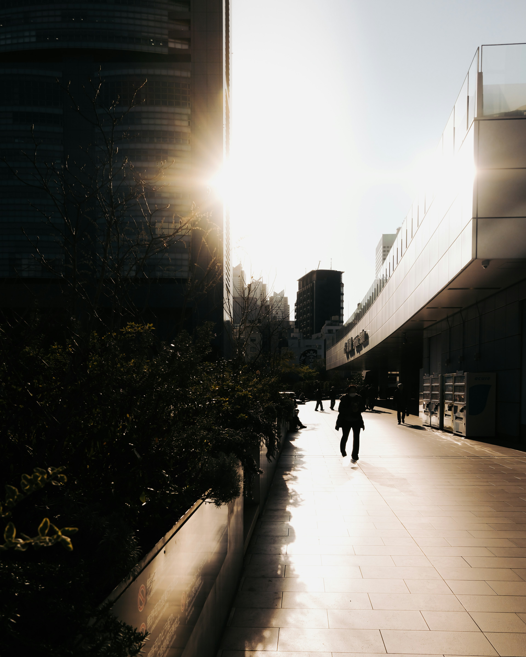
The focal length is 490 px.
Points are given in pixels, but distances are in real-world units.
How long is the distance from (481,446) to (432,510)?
8.58 m

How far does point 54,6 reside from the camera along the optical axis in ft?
116

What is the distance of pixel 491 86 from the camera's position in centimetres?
1317

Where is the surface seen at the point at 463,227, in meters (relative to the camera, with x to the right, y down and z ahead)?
(5.51, -2.78, 13.59)

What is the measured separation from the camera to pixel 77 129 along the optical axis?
32.6m

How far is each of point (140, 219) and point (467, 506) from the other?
1684cm

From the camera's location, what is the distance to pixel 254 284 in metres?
13.3

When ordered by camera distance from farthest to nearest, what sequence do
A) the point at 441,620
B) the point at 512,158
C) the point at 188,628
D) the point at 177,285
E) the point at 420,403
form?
the point at 177,285, the point at 420,403, the point at 512,158, the point at 441,620, the point at 188,628

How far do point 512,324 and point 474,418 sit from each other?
340 cm

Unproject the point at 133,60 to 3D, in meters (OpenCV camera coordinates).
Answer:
(-9.37, -19.36, 35.75)

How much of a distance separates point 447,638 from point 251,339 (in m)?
10.2

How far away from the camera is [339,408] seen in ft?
42.0

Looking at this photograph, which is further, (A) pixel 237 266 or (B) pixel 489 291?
(B) pixel 489 291

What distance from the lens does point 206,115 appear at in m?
32.9

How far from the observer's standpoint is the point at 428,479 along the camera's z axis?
9.62 meters

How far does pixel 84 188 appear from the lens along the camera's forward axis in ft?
14.4

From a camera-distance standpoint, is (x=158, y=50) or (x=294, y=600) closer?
(x=294, y=600)

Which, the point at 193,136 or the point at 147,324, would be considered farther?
the point at 193,136

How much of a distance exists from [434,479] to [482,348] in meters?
10.7

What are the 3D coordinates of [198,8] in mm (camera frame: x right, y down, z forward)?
(-4377, -21857, 33750)

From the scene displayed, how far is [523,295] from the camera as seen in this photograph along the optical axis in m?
15.3

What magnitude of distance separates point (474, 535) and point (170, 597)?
4.99 metres

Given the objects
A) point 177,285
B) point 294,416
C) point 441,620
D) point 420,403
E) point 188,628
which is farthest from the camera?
point 177,285
